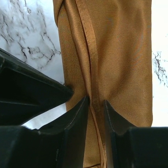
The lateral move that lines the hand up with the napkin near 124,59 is 3.1 cm to the right.
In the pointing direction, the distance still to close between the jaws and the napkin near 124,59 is 3.2 cm.
